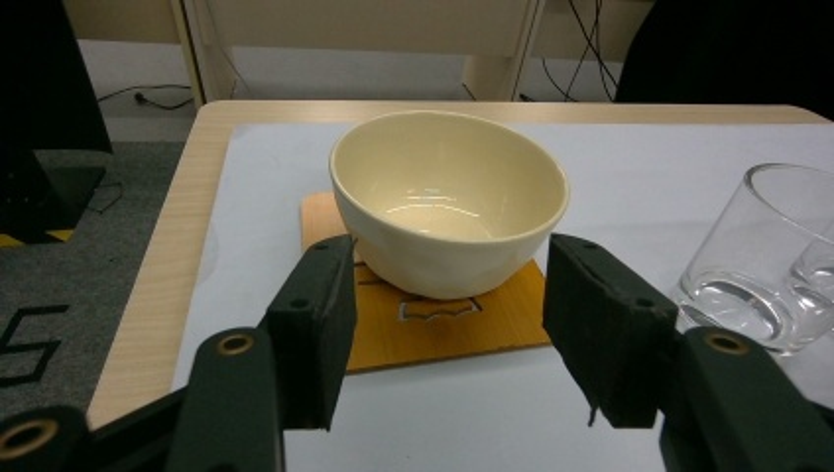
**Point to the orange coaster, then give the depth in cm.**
column 443, row 325, 22.1 cm

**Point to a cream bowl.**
column 447, row 201

